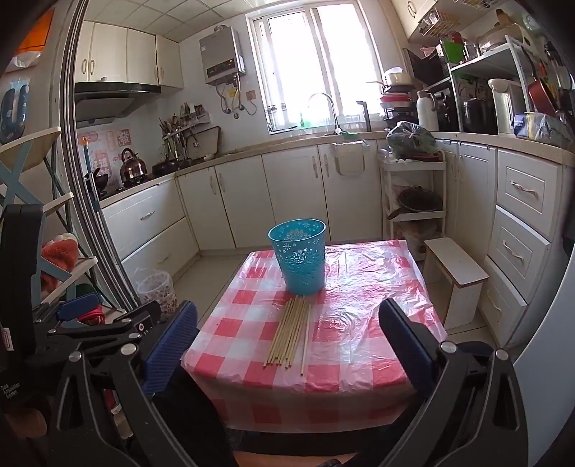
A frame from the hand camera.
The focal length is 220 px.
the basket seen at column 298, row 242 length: 19.2 cm
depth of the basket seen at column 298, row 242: 46.3 cm
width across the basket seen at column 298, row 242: 11.2 cm
